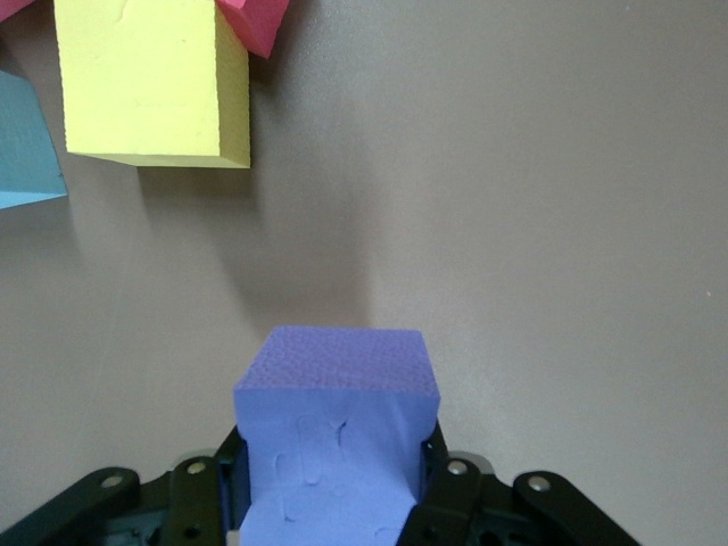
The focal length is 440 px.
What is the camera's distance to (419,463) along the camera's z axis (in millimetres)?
131

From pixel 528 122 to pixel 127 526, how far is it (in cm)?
24.8

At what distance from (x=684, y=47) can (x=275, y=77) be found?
0.22m

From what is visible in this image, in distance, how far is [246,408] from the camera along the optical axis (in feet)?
0.42

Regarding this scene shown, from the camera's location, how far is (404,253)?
0.827 feet

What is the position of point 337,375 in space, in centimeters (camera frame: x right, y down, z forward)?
(-0.9, 3.0, 13.4)

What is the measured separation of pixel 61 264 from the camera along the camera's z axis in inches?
9.64

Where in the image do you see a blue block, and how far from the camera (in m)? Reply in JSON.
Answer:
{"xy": [23, 142], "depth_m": 0.214}

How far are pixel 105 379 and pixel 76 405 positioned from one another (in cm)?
2.4

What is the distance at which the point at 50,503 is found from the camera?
99 millimetres

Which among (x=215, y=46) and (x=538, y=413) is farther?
(x=538, y=413)

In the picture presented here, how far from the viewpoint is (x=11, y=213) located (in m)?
0.24

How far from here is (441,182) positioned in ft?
0.81

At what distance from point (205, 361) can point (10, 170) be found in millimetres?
133

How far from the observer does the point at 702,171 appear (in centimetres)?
25.1

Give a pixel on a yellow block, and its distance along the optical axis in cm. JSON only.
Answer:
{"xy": [148, 79], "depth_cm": 17.6}

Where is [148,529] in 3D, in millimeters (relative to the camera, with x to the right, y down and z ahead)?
(-52, 60, 104)

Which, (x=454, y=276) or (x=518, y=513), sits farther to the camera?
(x=454, y=276)

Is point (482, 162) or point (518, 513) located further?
point (482, 162)
